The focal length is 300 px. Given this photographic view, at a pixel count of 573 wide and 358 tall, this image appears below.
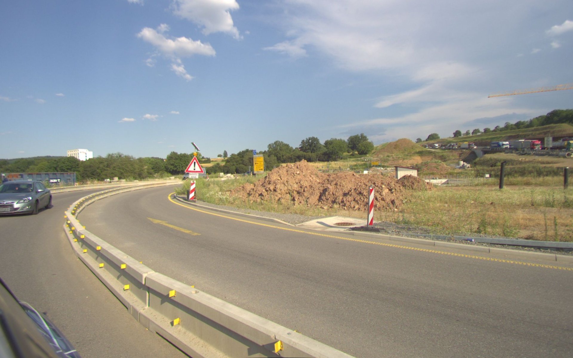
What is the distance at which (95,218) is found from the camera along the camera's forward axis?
1191 cm

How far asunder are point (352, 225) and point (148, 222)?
7.15m

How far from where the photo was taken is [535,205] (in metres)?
14.4

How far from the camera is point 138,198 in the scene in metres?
23.2

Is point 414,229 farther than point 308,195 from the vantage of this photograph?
No

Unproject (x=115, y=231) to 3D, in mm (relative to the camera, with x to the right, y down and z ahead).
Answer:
(-4997, 1553, 8927)

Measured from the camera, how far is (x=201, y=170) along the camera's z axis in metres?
19.3

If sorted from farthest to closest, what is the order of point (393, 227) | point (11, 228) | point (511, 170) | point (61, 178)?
point (511, 170)
point (61, 178)
point (11, 228)
point (393, 227)

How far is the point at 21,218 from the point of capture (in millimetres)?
12098

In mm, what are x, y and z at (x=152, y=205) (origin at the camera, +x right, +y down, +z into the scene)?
(-7463, 1542, 17086)

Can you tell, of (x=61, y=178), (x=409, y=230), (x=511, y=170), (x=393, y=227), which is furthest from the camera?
(x=511, y=170)

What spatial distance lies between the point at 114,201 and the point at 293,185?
1232 cm

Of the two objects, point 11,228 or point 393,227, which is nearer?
point 393,227

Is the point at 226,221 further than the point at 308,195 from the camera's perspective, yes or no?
No

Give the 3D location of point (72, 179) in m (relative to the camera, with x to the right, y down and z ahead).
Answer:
(-25.03, 0.19, 35.59)

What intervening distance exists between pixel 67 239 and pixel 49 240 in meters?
0.63

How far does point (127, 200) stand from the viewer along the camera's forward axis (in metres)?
20.7

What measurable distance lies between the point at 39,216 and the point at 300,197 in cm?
1289

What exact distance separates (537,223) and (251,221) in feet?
31.8

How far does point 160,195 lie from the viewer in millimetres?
26718

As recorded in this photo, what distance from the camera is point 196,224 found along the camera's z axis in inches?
392

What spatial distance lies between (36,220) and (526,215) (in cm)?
1845

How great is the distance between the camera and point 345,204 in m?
15.5
